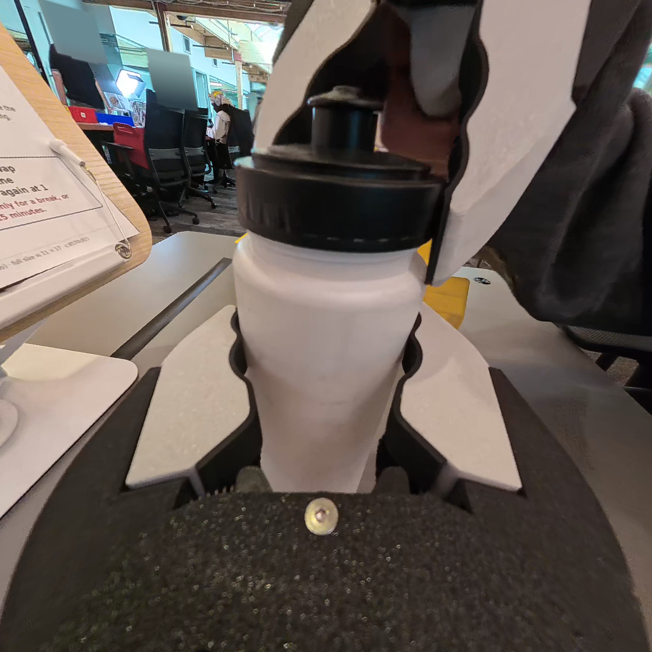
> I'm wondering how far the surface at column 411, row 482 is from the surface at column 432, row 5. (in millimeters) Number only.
163
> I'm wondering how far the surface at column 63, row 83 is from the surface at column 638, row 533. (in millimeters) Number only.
4675
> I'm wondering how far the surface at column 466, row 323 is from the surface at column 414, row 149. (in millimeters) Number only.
351
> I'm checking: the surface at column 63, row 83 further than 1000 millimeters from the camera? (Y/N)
Y
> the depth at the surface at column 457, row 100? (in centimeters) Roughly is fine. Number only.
12
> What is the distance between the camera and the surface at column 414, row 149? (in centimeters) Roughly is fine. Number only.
14
